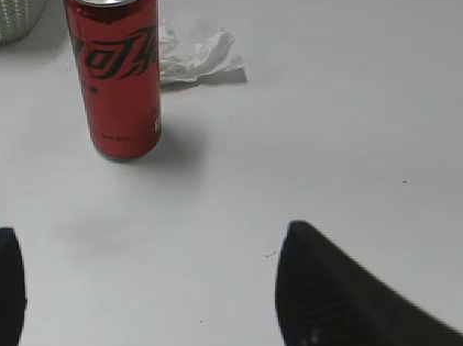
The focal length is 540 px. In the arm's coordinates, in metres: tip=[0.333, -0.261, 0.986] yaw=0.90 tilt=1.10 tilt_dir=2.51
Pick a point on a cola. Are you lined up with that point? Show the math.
Cola: at (113, 55)
Spot straight below the gripper: below the image
Error right in the image ≈ -0.028 m
Error up in the image ≈ 0.193 m
Image right, in the arm's axes = (cos(yaw), sin(yaw)) = (cos(0.90), sin(0.90)) = (0.622, 0.783)
Image up, in the arm's axes = (-sin(yaw), cos(yaw)) = (-0.783, 0.622)
Move = error right × image right + error up × image up = -0.028 × (0.622, 0.783) + 0.193 × (-0.783, 0.622) = (-0.169, 0.098) m
New position = tip + move = (0.333, -0.261) + (-0.169, 0.098) = (0.164, -0.163) m
Distance to move = √((-0.169)² + 0.098²) = 0.195 m
Lined up (within 0.02 m)? 0.195 ≥ 0.02, so no
